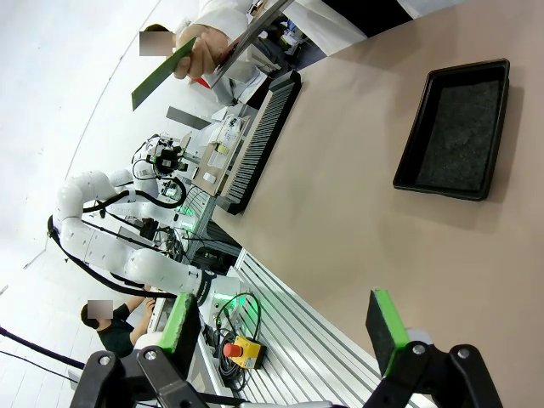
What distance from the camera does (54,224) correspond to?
0.838 metres

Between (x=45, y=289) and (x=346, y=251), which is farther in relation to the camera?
(x=45, y=289)

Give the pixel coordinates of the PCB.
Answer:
(161,76)

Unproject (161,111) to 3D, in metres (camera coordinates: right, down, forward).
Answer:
(-1.871, -1.663, 4.728)

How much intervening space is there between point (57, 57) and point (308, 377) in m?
5.542

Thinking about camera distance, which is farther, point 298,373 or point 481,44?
point 298,373

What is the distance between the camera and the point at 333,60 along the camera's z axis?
756 millimetres

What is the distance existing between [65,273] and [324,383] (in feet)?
17.136

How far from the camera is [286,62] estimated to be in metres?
3.928

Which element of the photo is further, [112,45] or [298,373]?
[112,45]

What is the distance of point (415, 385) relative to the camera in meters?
0.077

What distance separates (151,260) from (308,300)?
607mm

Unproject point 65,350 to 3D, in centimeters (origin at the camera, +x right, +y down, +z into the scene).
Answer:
(-244.9, 164.8, 272.8)

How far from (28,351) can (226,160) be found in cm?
290.5

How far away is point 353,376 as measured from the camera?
51.4 centimetres

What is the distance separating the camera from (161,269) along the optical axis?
0.916 m

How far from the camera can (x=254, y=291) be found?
968 mm

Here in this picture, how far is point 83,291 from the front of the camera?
4.156 m
